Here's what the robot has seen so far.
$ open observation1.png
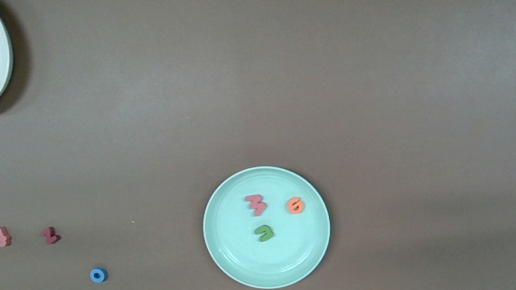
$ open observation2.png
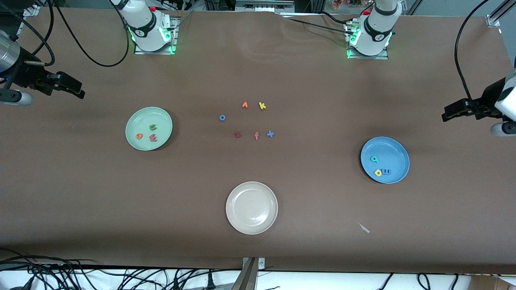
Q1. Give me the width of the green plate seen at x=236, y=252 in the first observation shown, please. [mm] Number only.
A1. 198

